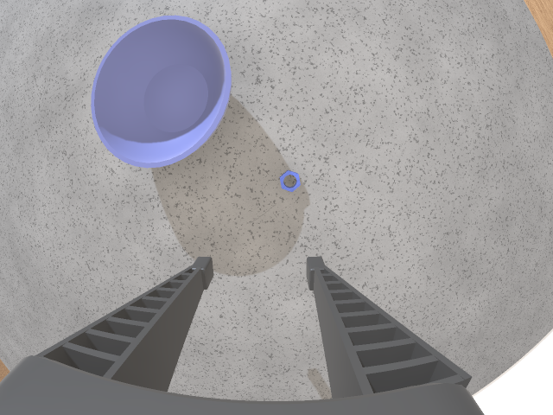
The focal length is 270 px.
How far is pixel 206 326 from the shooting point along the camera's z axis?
0.214 m

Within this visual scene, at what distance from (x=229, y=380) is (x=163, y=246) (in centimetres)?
14.9

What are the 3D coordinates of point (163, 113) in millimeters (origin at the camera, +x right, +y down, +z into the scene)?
(-80, -67, 174)

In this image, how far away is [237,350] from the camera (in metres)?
0.219

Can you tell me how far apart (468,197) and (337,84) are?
14.0cm

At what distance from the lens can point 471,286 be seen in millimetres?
201

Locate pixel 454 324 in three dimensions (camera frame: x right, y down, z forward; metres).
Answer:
(0.175, 0.116, 0.210)

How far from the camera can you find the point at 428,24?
0.157m

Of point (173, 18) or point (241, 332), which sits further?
point (241, 332)

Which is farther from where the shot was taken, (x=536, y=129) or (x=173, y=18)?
(x=536, y=129)

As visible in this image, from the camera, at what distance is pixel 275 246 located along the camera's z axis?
0.645 ft

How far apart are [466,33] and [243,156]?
8.50 inches

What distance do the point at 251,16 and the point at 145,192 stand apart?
153 millimetres

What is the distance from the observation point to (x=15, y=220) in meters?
0.201

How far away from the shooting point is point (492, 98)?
166 mm

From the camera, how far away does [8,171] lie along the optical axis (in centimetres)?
19.0

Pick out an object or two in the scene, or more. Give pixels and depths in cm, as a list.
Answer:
- bowl (161, 91): 17.1 cm
- nut (293, 187): 18.0 cm
